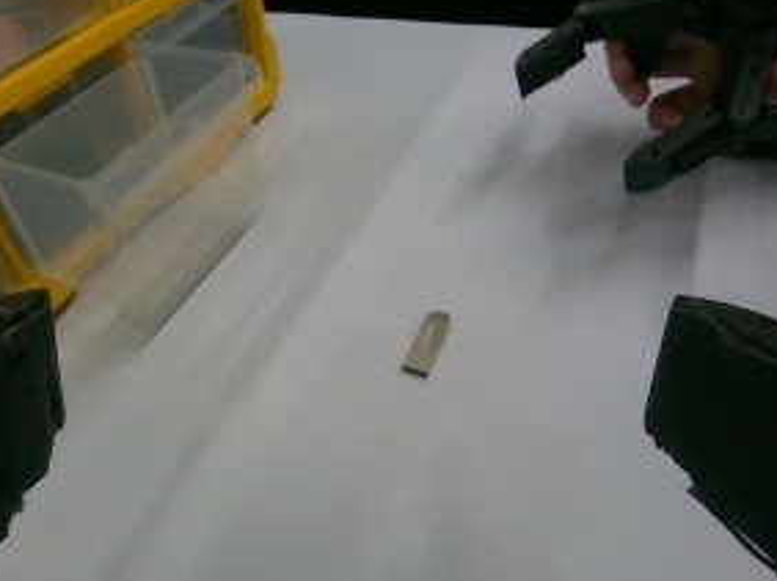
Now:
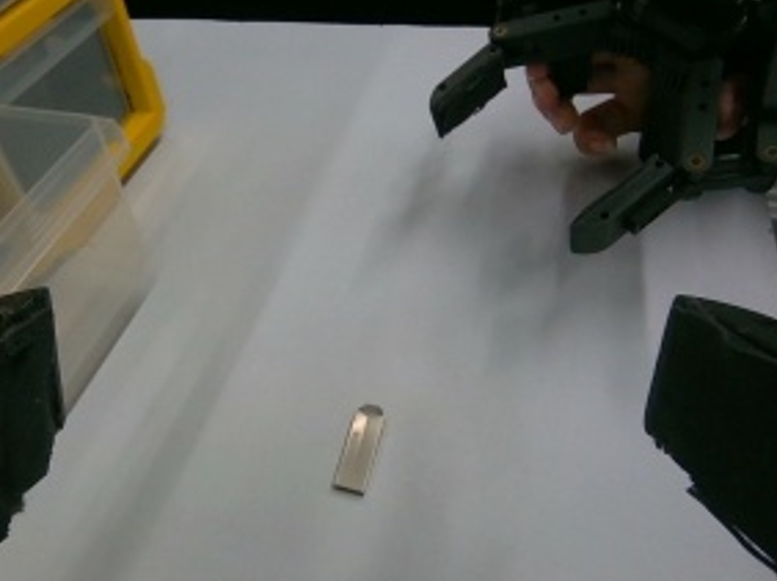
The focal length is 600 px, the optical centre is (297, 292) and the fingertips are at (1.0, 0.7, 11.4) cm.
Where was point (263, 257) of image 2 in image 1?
[356, 199]
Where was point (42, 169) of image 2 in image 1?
[185, 98]
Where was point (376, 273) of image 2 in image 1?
[454, 215]
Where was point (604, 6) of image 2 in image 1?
out of view
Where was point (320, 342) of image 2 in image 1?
[401, 264]
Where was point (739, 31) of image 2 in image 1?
out of view
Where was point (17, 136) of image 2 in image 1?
[171, 72]
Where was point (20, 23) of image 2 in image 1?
out of view
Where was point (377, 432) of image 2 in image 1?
[444, 332]
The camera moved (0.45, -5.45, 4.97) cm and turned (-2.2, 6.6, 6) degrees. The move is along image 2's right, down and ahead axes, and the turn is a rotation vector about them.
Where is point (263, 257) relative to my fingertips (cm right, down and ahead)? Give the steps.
In image 1: (356, 199)
Lens distortion: small
Without the rotation = (356, 199) rotated by (2.2, -6.6, -6) degrees = (276, 174)
Parallax in y = 174 − 257 = -83 px
Pixels from centre = 174 − 292 = -118 px
Depth = (focal length × move down − pixels from centre × move ahead) / parallax = (600 × (-5.45) − (-118) × 4.97) / (-83) = (-3270 − (-586.46)) / (-83) = -2683.54 / (-83) = 32.3 cm
Right of the camera = (x − centre x) × depth / focal length = (263 − 297) × 32.3 / 600 = -1.8 cm
Down from the camera = (y − centre y) × depth / focal length = (257 − 292) × 32.3 / 600 = -1.9 cm
Offset = (right, down, depth) − fingertips = (-1.8, -1.9, 32.3) − (1.0, 0.7, 11.4) = (-2.8, -2.6, 20.9) cm
Between the fingers? no
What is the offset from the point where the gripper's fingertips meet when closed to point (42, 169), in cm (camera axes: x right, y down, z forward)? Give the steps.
In image 1: (185, 98)
Lens distortion: small
Without the rotation = (185, 98) rotated by (2.2, -6.6, -6) degrees = (88, 83)
Parallax in y = 83 − 169 = -86 px
Pixels from centre = 83 − 292 = -209 px
Depth = (focal length × move down − pixels from centre × move ahead) / parallax = (600 × (-5.45) − (-209) × 4.97) / (-86) = (-3270 − (-1038.73)) / (-86) = -2231.27 / (-86) = 25.9 cm
Right of the camera = (x − centre x) × depth / focal length = (42 − 297) × 25.9 / 600 = -11.0 cm
Down from the camera = (y − centre y) × depth / focal length = (169 − 292) × 25.9 / 600 = -5.3 cm
Offset = (right, down, depth) − fingertips = (-11.0, -5.3, 25.9) − (1.0, 0.7, 11.4) = (-12.0, -6.0, 14.5) cm
Between the fingers? no
